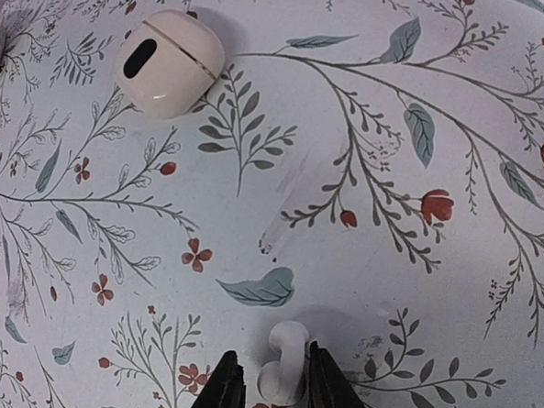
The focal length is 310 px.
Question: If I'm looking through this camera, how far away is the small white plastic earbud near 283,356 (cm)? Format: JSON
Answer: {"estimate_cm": 8.9}

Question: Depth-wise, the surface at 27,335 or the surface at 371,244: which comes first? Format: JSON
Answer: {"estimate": "surface at 371,244"}

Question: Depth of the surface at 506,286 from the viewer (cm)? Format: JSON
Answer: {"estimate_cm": 8.2}

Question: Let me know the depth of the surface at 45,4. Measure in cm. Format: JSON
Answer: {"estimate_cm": 20.9}

